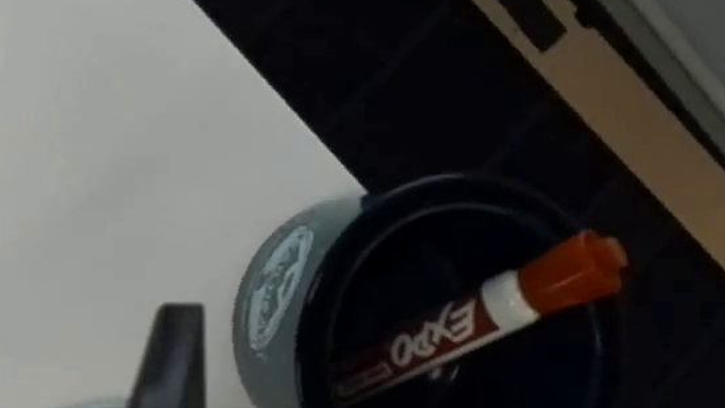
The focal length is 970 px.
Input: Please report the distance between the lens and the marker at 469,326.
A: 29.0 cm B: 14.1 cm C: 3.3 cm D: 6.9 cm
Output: A
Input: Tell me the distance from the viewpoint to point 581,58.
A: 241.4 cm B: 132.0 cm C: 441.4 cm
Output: B
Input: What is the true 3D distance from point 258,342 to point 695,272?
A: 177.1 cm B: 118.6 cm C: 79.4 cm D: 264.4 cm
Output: B
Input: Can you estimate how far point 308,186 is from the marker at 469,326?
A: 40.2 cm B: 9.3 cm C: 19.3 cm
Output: B
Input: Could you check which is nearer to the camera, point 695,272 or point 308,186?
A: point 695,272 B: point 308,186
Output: B
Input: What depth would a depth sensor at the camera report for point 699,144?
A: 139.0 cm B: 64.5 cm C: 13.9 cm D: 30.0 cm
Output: A
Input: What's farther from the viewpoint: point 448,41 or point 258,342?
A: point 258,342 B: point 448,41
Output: B
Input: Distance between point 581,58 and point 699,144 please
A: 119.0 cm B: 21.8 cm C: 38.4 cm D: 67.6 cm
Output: B
